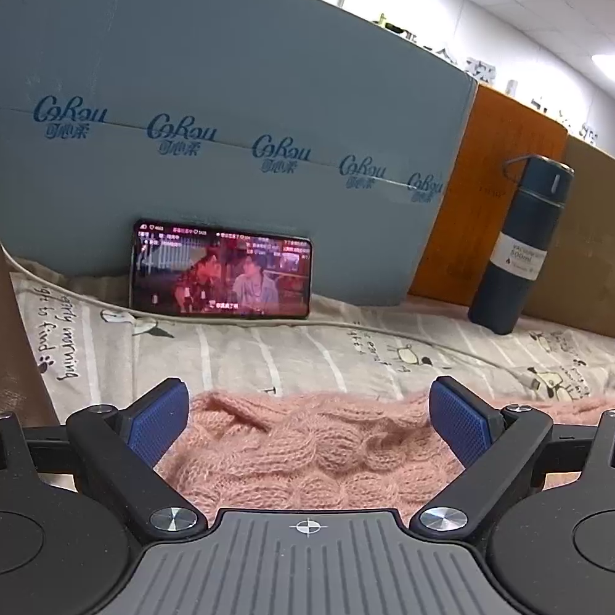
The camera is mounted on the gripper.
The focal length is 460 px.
The cardboard box located at (501, 130), when compared with the phone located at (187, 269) in the photo, sits on the right.
The way the cardboard box located at (501, 130) must go, vertically in the frame, to land at the phone is down.
In distance from the camera, the cardboard box located at (501, 130) compared with the phone is farther.
